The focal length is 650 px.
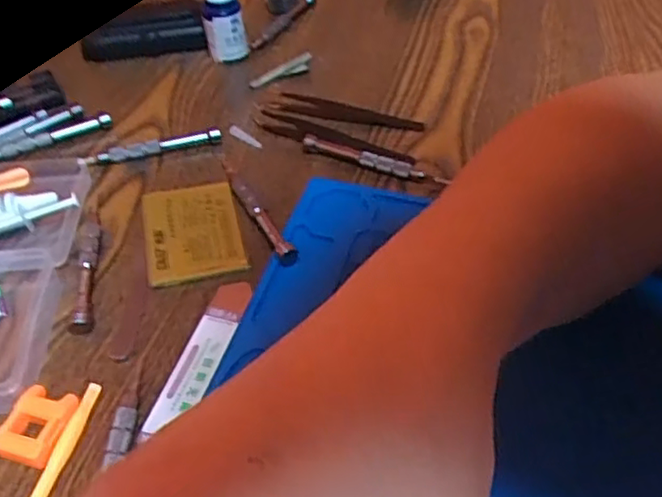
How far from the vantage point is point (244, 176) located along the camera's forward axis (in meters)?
0.426

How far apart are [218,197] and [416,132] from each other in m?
0.145

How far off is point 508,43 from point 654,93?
22.9cm

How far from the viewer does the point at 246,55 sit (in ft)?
1.702

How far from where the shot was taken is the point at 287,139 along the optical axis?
45.2cm

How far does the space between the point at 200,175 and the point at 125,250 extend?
0.073m

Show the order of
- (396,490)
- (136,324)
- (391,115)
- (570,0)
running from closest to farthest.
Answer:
(396,490) < (136,324) < (391,115) < (570,0)

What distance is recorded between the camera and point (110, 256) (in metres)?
0.379

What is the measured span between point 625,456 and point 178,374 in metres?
0.210

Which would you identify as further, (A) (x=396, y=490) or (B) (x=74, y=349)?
(B) (x=74, y=349)

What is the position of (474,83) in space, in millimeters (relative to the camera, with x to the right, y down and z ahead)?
(108, -124, 489)

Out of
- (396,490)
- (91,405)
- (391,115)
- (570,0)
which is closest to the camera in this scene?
(396,490)

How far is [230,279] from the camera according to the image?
36.4cm

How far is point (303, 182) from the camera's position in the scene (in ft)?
1.386

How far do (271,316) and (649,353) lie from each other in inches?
7.50

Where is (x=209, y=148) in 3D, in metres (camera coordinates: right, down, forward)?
(-0.084, -0.069, 0.446)

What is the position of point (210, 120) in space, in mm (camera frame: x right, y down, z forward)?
(-87, -93, 469)

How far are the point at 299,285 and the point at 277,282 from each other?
1.3 centimetres

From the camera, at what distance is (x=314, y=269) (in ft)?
1.217

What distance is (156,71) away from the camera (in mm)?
506

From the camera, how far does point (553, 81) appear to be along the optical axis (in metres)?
0.496

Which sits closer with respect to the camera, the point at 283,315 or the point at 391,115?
the point at 283,315
